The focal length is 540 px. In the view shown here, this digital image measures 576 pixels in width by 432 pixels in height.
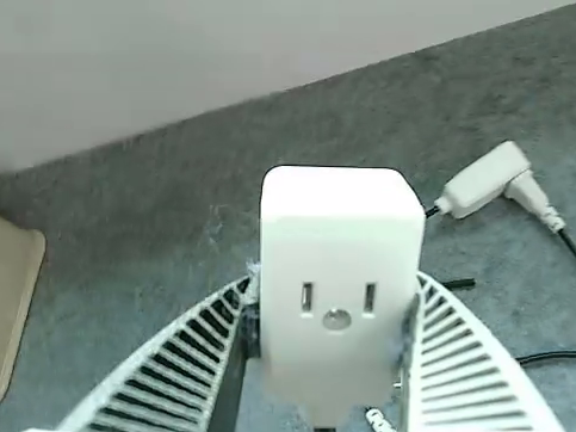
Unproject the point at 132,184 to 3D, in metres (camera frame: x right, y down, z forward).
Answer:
(-0.137, -0.028, 0.479)

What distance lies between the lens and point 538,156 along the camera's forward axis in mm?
344

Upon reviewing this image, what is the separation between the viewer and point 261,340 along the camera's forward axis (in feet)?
0.385

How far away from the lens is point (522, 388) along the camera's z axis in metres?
0.087

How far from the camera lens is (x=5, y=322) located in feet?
1.486

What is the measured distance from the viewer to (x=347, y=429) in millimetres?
325

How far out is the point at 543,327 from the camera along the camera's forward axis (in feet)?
0.997

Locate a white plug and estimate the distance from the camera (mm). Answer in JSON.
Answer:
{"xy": [488, 178], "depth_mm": 330}

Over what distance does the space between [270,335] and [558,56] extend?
342 mm

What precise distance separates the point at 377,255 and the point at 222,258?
31.1 cm

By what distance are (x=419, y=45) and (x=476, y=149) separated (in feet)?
0.378

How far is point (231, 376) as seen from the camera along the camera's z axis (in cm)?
10.6

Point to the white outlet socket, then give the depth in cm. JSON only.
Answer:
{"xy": [340, 277], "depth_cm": 11.1}

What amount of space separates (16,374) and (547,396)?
1.287ft

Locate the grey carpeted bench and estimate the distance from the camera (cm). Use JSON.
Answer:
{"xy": [135, 265], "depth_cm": 44.1}

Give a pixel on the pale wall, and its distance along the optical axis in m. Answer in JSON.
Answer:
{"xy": [217, 1], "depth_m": 0.384}

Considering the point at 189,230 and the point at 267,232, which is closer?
the point at 267,232

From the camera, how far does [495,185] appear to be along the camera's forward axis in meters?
0.329

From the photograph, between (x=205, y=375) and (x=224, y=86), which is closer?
(x=205, y=375)

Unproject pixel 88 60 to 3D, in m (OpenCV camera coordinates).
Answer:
(-0.158, -0.123, 0.430)

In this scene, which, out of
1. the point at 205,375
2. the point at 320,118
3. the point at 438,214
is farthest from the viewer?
the point at 320,118

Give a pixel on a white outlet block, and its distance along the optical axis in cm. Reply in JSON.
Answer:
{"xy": [340, 241], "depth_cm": 10.7}
